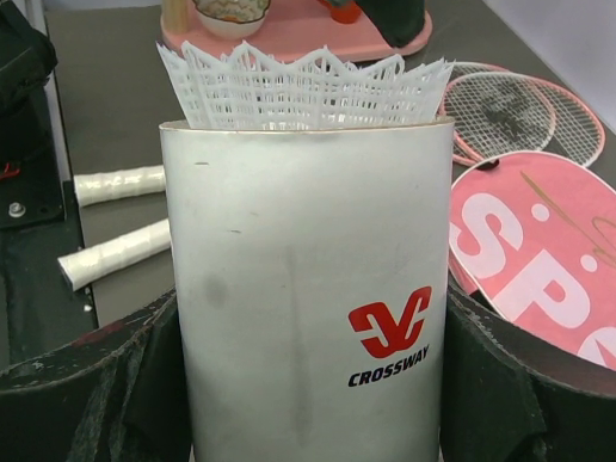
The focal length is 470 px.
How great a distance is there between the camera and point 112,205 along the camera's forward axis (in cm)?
46.0

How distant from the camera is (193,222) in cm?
8.5

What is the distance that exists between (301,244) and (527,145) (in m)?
0.592

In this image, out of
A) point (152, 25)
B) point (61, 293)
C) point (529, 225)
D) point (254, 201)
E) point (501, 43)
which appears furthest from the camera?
point (501, 43)

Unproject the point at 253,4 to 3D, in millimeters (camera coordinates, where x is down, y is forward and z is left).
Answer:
(-286, 584, 68)

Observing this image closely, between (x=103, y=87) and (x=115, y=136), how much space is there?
0.084 m

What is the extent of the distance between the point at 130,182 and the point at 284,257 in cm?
41.5

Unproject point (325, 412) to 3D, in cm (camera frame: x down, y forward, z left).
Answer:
(3.4, 8.8, -0.3)

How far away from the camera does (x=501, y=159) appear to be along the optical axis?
518 mm

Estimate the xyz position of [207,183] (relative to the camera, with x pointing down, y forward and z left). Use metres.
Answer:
(-0.008, 0.080, 0.017)

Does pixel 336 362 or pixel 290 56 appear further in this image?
pixel 290 56

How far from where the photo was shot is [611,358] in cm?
42.5

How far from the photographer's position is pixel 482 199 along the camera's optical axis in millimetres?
491

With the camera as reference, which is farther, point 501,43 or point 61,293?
point 501,43

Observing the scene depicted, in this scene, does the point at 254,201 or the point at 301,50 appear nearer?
the point at 254,201

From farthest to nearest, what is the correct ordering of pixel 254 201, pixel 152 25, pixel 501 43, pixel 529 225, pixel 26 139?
pixel 501 43, pixel 152 25, pixel 529 225, pixel 26 139, pixel 254 201

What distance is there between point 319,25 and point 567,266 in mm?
445

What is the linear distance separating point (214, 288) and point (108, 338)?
0.93 inches

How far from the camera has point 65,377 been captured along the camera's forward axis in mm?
71

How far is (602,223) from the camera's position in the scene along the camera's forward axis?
500 millimetres

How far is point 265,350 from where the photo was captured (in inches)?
3.37

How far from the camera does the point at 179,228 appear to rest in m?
0.091
